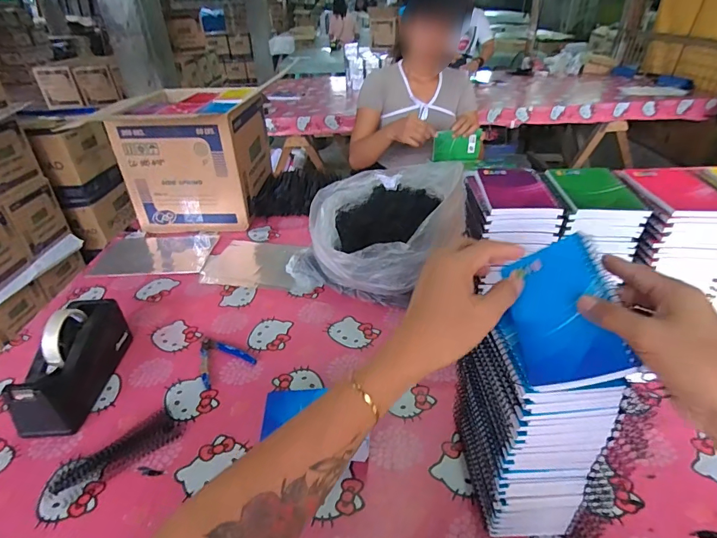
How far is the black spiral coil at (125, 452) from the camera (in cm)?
54.1
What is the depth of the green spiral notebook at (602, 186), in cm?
52.2
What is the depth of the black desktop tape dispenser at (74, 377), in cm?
61.3
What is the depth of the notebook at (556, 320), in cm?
35.7
